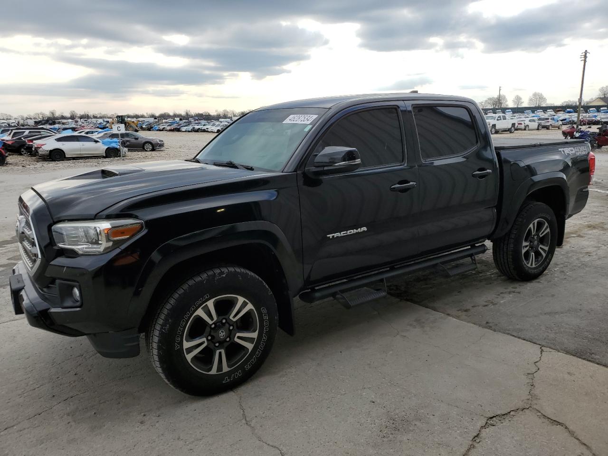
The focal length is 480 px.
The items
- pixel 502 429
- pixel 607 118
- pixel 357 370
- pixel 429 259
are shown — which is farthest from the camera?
pixel 607 118

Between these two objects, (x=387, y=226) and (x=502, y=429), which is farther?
(x=387, y=226)

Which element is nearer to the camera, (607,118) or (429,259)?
(429,259)

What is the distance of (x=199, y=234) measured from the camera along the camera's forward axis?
9.36 feet

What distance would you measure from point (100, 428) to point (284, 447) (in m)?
1.11

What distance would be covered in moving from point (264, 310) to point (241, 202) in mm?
743

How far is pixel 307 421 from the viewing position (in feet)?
9.27

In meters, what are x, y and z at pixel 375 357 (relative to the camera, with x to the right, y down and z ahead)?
(0.54, 0.97, 3.57)

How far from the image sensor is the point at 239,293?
3.03 m

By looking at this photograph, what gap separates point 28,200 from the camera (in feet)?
10.5

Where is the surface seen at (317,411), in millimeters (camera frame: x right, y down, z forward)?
(80, 1126, 2918)

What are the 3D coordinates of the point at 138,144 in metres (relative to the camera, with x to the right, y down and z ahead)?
(-10.72, -5.40, 30.80)

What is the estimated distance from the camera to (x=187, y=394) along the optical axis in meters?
3.04

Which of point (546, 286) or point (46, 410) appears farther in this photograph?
point (546, 286)

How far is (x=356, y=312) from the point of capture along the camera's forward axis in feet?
14.7

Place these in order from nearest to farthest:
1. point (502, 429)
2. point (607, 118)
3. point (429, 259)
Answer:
point (502, 429) → point (429, 259) → point (607, 118)

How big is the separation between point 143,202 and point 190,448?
4.59ft

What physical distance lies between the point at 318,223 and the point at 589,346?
2.34 meters

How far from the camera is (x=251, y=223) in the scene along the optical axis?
304 cm

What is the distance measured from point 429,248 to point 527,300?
50.4 inches

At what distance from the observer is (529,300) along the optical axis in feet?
15.2

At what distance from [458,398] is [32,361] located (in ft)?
10.2

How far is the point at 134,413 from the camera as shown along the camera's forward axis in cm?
297
